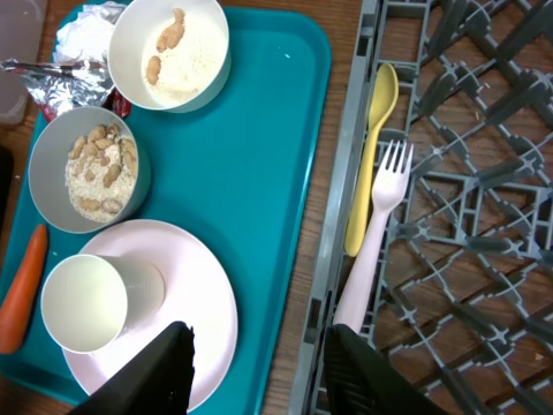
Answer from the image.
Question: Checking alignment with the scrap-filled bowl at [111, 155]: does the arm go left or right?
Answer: left

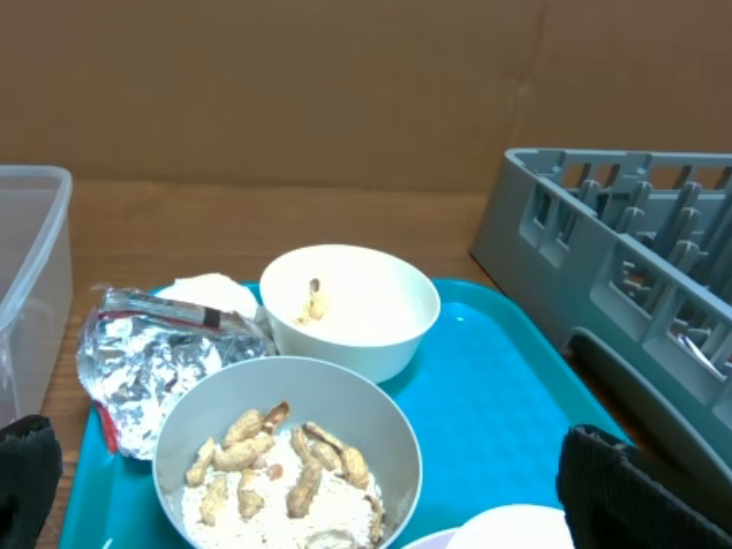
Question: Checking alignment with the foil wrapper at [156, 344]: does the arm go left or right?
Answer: left

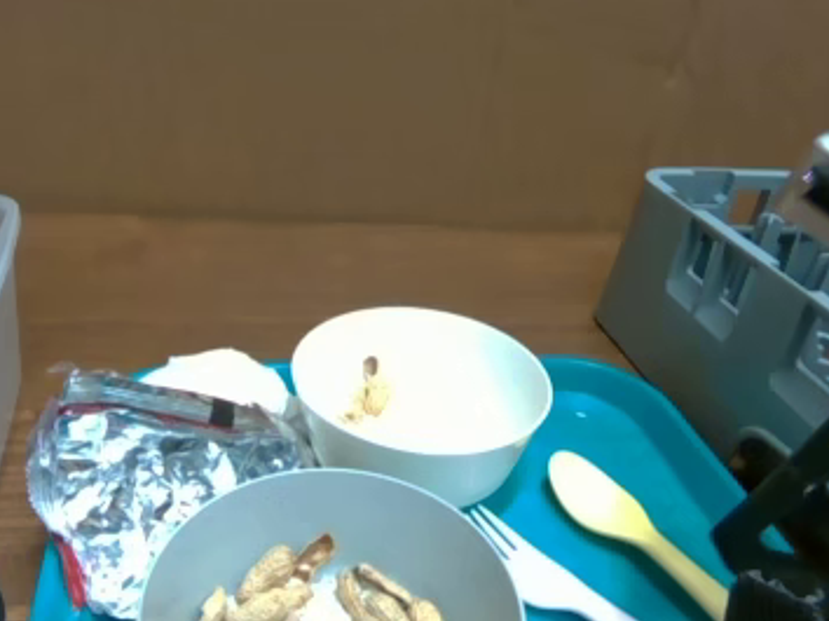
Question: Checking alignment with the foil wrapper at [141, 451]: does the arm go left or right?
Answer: left

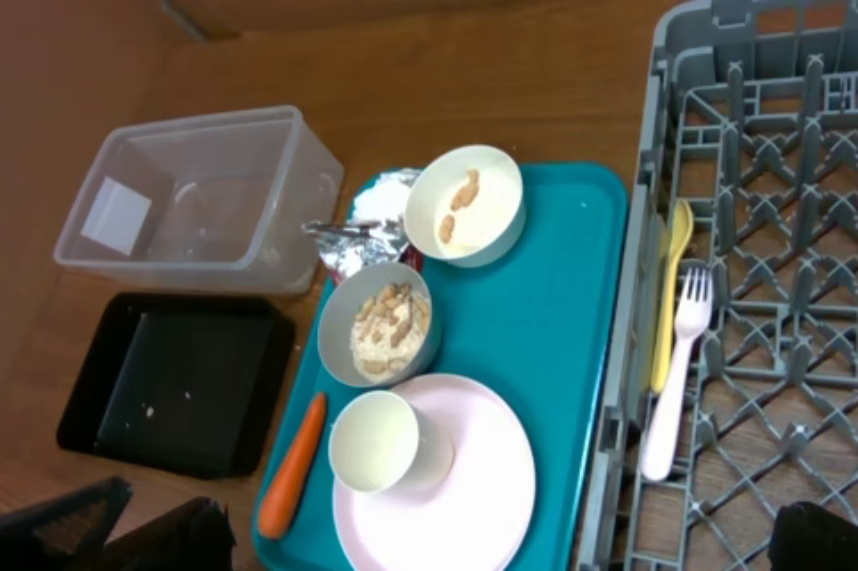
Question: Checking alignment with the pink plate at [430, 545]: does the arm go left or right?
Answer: left

